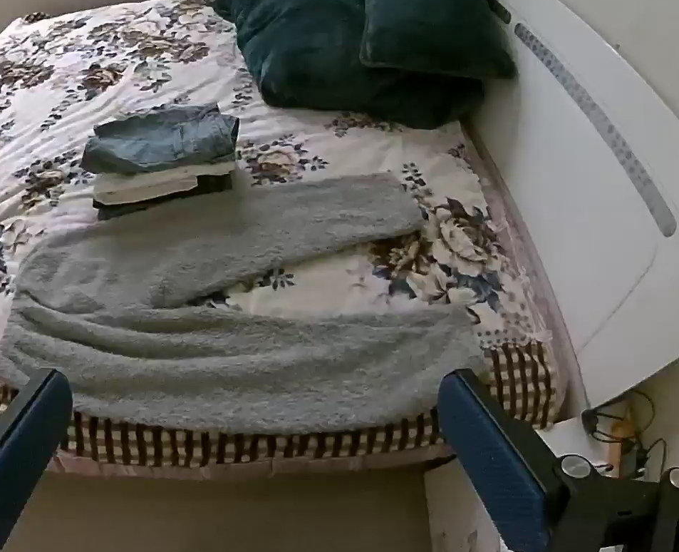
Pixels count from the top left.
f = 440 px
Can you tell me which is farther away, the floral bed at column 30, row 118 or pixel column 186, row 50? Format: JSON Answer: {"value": "pixel column 186, row 50"}
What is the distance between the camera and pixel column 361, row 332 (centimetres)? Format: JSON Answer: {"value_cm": 77.9}
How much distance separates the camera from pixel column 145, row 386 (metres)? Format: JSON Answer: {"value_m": 0.653}
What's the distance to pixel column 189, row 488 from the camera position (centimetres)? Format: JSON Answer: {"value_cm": 99.2}
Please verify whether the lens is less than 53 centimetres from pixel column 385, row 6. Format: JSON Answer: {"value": false}
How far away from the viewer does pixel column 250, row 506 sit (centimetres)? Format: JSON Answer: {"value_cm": 99.3}
